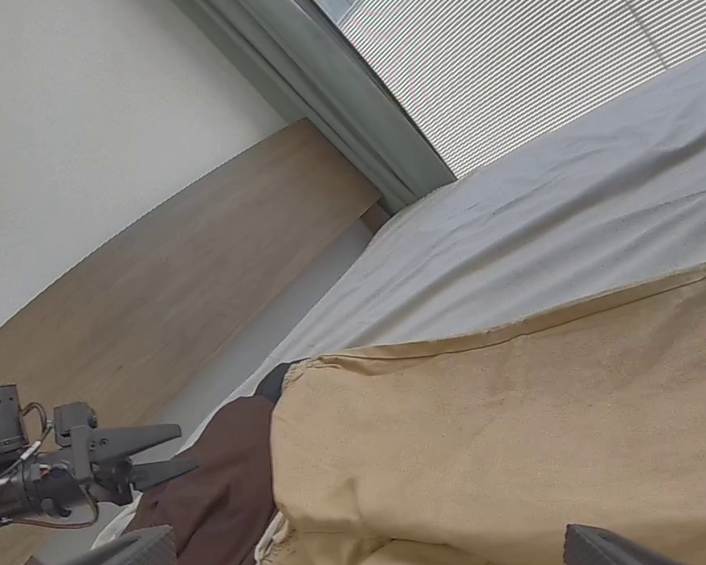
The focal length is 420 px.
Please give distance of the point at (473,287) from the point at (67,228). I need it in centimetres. 98.8
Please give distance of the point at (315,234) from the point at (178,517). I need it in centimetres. 96.4
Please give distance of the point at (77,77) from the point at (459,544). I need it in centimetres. 146.2
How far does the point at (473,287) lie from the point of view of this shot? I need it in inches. 20.0
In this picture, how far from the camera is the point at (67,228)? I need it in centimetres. 94.0
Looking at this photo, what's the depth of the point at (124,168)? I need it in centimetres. 107.7
